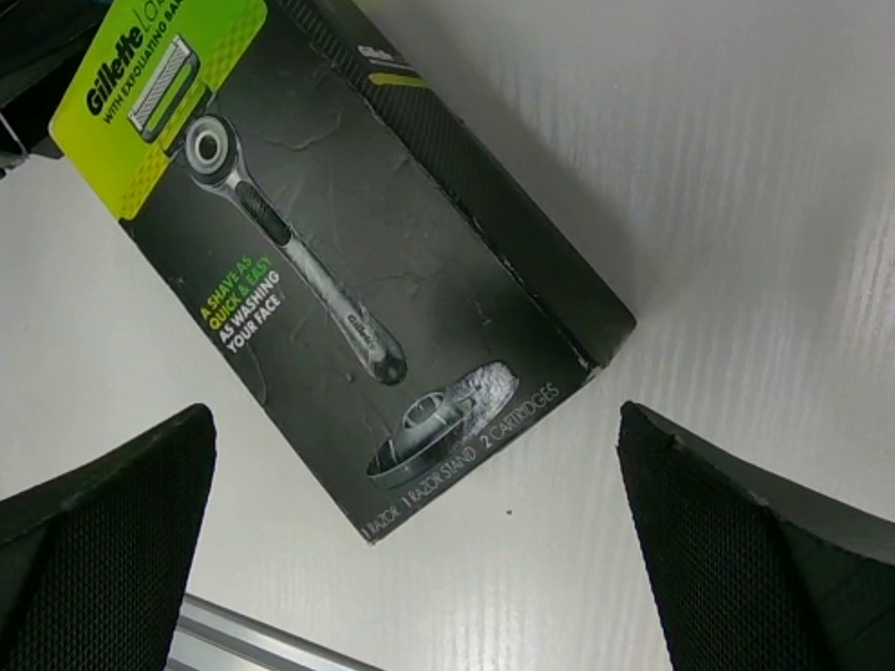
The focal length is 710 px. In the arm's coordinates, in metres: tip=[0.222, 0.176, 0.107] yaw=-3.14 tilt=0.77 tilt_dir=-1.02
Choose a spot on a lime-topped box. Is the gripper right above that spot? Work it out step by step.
Lime-topped box: at (398, 304)
Spot straight below the gripper: (489, 363)
Offset right in the image ~ -0.027 m
Offset up in the image ~ 0.013 m
Image right, in the arm's axes = (cos(yaw), sin(yaw)) = (cos(-3.14), sin(-3.14)) = (-1.000, -0.002)
Image up, in the arm's axes = (-sin(yaw), cos(yaw)) = (0.002, -1.000)
Move = offset right * image right + offset up * image up = -0.027 * (-1.000, -0.002) + 0.013 * (0.002, -1.000) = (0.027, -0.013) m
Target = tip + move = (0.222, 0.176) + (0.027, -0.013) = (0.249, 0.163) m
Length of the move = sqrt(0.027**2 + (-0.013)**2) = 0.030 m
Lined up (within 0.02 m)? 0.030 >= 0.02, so no
